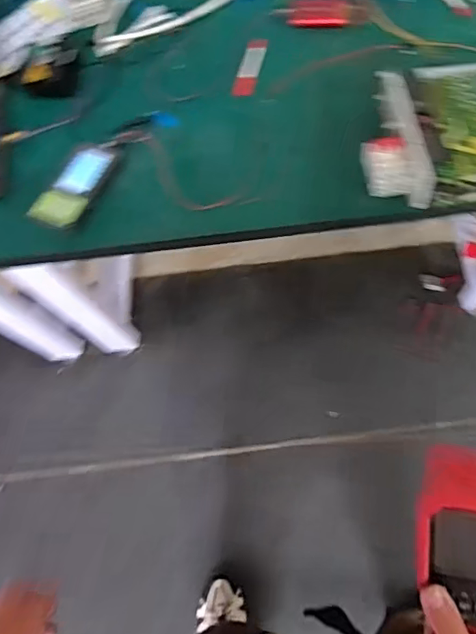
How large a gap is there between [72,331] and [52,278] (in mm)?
180

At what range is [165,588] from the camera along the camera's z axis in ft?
4.729

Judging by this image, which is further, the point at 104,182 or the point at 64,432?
the point at 64,432

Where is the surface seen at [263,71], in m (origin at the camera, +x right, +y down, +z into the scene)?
(0.046, -0.458, 0.923)

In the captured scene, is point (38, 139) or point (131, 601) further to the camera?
point (131, 601)

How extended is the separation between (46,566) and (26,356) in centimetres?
53.1

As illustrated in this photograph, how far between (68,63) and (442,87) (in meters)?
0.650

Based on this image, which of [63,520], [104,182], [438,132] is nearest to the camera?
[438,132]

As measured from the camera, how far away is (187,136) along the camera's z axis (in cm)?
89.1

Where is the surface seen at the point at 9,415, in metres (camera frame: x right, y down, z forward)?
(-0.622, 0.243, 1.676)

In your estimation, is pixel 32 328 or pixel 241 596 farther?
pixel 32 328

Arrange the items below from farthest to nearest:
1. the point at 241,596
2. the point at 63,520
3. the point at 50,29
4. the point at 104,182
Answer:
1. the point at 63,520
2. the point at 241,596
3. the point at 50,29
4. the point at 104,182

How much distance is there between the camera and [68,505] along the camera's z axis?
1555mm

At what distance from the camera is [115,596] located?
1.462 metres

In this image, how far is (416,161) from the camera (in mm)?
738

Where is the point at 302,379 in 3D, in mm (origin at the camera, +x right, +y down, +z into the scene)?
(192, 159, 1578)

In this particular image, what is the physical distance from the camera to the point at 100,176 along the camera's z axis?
866 mm

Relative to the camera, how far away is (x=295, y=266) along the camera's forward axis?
1.637 m

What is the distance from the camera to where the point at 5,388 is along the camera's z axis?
1.677 m

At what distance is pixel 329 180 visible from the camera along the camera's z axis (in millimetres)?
870

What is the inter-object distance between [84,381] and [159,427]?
0.834ft

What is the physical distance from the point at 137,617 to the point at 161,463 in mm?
318

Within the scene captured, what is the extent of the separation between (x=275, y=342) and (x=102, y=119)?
2.920 ft
